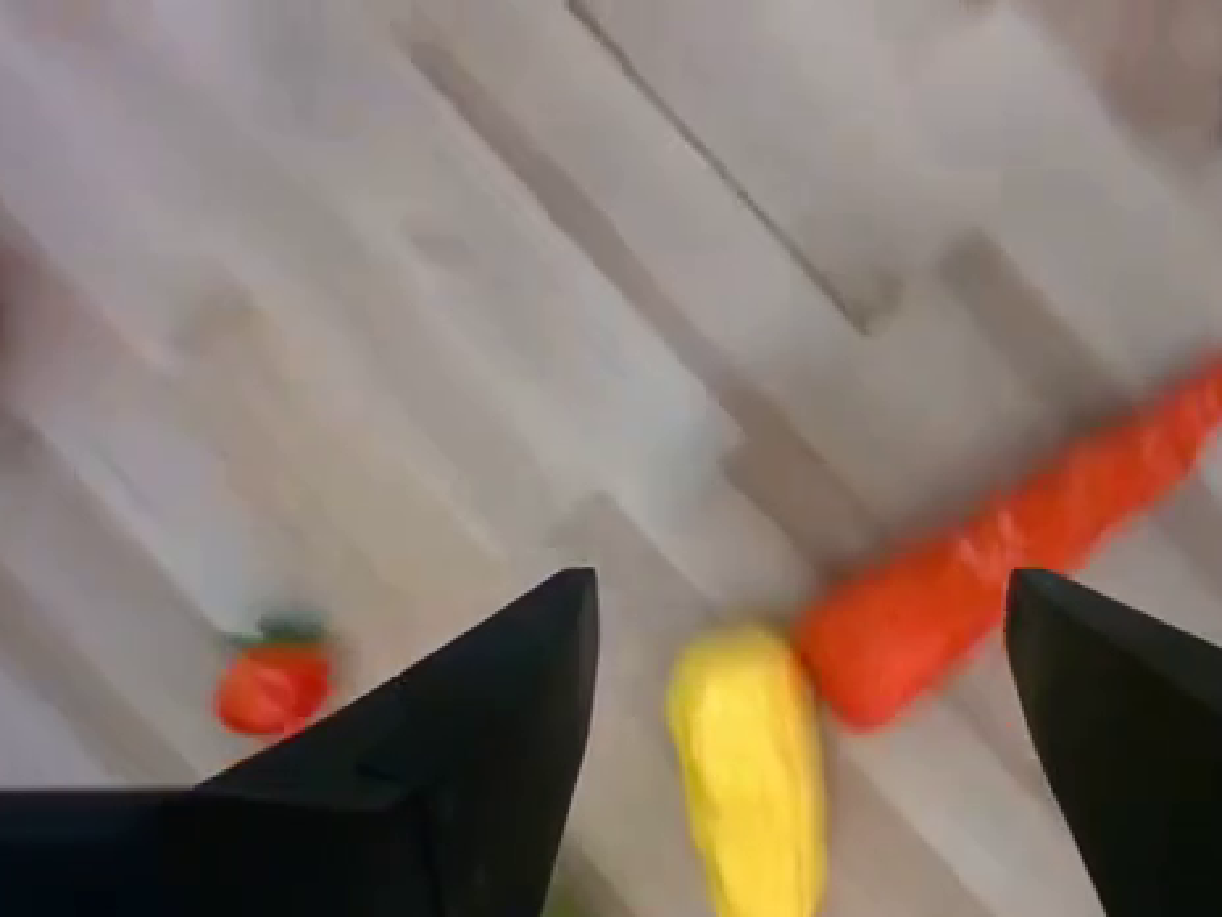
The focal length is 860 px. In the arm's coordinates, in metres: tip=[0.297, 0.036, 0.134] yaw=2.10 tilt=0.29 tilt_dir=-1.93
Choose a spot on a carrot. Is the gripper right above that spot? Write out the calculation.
Carrot: pixel (1025, 538)
Spot straight below the gripper: (870, 466)
Offset right in the image ≈ 0.041 m
Offset up in the image ≈ -0.015 m
Image right, in the arm's axes = (cos(yaw), sin(yaw)) = (cos(2.10), sin(2.10)) = (-0.505, 0.863)
Image up, in the arm's axes = (-sin(yaw), cos(yaw)) = (-0.863, -0.505)
Move = offset right × image right + offset up × image up = 0.041 × (-0.505, 0.863) + (-0.015) × (-0.863, -0.505) = (-0.008, 0.043) m
Goal = tip + move = (0.297, 0.036) + (-0.008, 0.043) = (0.289, 0.079) m
Distance to move = √((-0.008)² + 0.043²) = 0.044 m
Lined up (within 0.02 m)? 0.044 ≥ 0.02, so no
